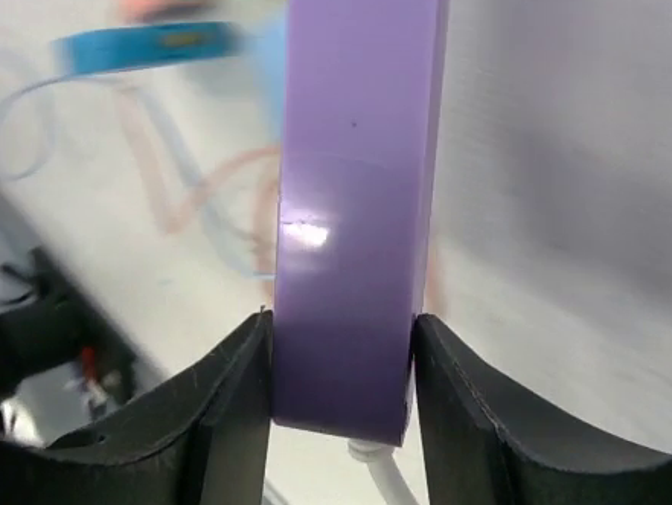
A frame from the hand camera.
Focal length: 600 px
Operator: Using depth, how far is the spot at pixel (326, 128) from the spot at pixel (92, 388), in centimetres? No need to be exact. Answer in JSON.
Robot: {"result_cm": 53}
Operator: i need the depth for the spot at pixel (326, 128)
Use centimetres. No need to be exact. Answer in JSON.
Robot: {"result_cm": 12}
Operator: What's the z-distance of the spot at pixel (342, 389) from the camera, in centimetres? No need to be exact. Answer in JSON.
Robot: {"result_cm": 13}
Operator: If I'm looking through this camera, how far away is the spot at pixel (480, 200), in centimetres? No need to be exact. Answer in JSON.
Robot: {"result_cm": 20}
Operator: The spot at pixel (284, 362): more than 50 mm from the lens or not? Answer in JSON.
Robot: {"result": true}
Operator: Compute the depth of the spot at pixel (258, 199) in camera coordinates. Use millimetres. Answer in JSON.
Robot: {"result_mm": 300}
